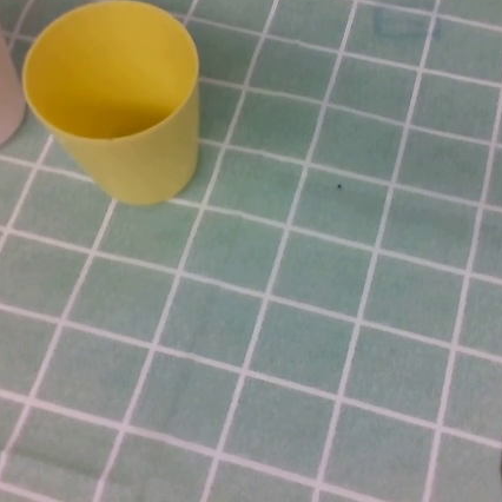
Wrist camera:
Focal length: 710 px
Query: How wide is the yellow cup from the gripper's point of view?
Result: Around 2.9 inches across.
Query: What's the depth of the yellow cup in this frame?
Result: Approximately 14.4 inches.
